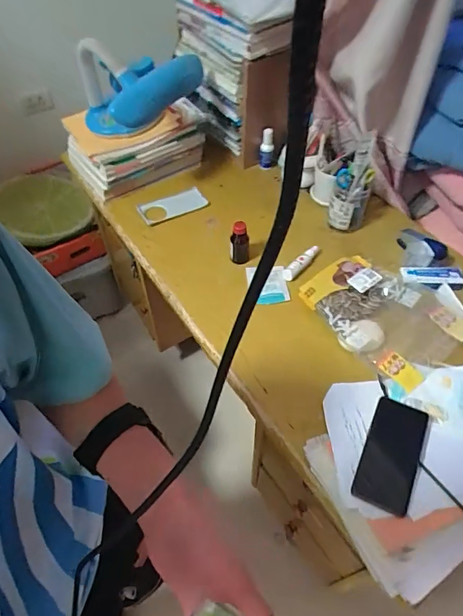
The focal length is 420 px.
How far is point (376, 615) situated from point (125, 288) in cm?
140.6

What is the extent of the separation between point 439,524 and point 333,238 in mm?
660

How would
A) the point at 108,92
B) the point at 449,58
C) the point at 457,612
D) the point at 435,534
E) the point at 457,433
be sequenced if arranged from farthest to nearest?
the point at 457,612 > the point at 108,92 > the point at 449,58 > the point at 457,433 > the point at 435,534

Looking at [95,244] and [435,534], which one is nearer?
[435,534]

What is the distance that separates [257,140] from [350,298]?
0.578 metres

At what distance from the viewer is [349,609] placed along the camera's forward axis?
4.294ft

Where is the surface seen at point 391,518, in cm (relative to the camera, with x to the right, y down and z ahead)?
(22.4, 29.6, 58.7)

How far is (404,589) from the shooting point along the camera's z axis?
21.68 inches

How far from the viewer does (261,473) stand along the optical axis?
108.3 cm

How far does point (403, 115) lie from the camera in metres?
0.996

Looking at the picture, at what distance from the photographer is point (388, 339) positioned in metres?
0.769

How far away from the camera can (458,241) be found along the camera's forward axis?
126.1 centimetres

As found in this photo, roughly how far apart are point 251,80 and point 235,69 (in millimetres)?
83

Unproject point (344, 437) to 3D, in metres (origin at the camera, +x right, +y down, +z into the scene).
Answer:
(0.180, 0.207, 0.665)

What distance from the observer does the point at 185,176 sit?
1.173m

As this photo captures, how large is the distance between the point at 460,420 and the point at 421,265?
37.4cm

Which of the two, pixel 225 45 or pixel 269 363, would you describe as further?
pixel 225 45

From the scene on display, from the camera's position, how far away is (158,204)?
1.092 m

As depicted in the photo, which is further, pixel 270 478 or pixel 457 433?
pixel 270 478

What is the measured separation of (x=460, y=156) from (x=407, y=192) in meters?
0.248

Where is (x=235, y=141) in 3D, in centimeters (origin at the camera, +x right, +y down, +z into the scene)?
(1.1, -47.9, 119.7)

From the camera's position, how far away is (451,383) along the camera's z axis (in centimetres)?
69.3

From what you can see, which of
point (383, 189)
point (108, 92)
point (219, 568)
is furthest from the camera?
point (383, 189)
